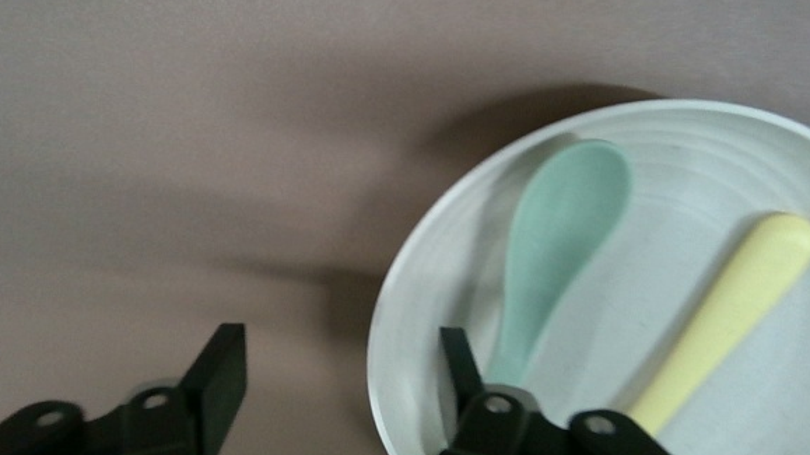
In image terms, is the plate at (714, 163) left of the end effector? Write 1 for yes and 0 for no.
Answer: 0
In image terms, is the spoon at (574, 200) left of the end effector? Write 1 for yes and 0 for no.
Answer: 0
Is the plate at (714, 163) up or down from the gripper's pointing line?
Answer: Up
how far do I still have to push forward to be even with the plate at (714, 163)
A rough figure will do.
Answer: Approx. 4 cm
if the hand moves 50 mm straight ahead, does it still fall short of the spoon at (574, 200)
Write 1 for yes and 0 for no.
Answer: 0
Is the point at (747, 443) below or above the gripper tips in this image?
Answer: Below
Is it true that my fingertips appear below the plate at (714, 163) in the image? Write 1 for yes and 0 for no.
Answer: 1
